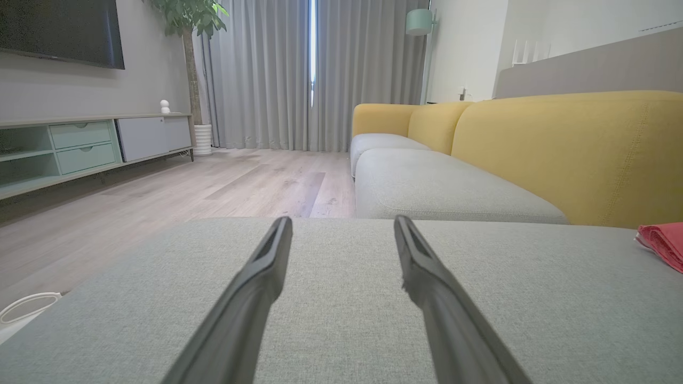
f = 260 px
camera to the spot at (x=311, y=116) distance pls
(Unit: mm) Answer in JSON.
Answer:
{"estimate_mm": 3588}
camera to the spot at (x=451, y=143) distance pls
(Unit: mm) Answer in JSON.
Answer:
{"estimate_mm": 1690}
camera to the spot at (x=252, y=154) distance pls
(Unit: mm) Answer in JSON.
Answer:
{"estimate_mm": 3236}
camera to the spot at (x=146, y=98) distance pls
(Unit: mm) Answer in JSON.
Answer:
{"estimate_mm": 2445}
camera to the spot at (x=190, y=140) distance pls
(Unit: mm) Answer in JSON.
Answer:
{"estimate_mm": 2676}
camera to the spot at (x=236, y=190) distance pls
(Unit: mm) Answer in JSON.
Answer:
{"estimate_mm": 1859}
